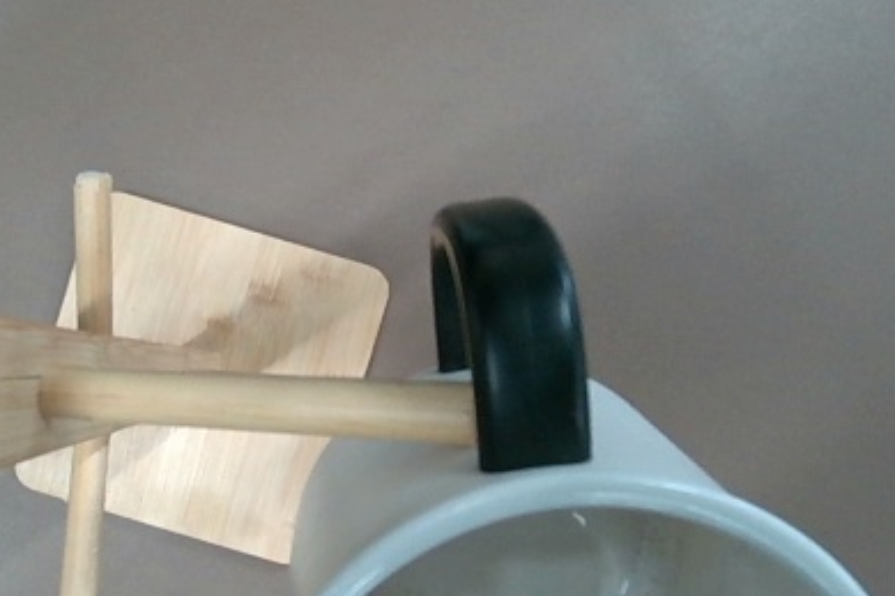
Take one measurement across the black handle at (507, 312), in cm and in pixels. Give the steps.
True span ≈ 4.0 cm
Endpoints: (496, 198), (523, 468)
Apparent span = √((523 − 496)² + (468 − 198)²) = 271 px
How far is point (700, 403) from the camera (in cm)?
47.6
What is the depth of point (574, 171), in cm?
47.5
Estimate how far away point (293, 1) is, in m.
0.473
